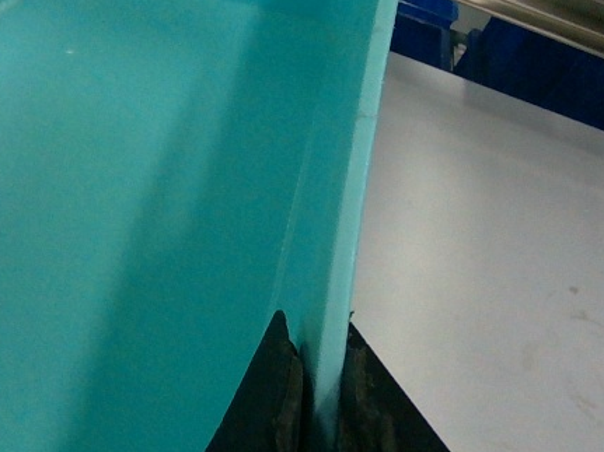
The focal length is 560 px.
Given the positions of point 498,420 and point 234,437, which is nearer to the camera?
point 234,437

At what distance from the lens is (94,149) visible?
202mm

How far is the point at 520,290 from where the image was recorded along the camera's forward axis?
369 mm

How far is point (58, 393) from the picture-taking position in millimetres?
171

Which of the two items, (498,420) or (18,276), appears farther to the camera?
(498,420)

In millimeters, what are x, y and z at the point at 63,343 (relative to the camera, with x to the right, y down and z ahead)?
(-76, 38, 177)

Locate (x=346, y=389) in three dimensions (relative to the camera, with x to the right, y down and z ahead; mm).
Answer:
(6, 23, 80)

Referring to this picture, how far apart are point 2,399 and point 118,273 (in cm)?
5.1

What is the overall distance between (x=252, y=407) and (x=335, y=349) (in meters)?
0.016

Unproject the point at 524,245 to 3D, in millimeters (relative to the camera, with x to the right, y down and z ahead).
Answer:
(140, 12, 368)

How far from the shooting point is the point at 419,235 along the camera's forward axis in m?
0.362

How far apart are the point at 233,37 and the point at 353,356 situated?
175 millimetres

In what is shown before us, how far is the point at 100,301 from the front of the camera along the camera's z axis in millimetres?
184

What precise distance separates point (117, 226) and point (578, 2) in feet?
1.100

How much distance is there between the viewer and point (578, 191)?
358 millimetres

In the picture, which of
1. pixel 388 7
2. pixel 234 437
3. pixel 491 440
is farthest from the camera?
pixel 491 440

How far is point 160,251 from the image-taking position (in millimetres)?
193

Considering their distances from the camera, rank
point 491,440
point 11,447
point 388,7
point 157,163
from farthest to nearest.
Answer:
1. point 491,440
2. point 157,163
3. point 11,447
4. point 388,7

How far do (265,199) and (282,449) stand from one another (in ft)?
0.456

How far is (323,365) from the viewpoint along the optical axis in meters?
0.083

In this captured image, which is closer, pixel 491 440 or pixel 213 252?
pixel 213 252

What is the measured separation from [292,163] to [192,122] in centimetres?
4.1

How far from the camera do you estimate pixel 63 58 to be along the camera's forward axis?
0.212 metres
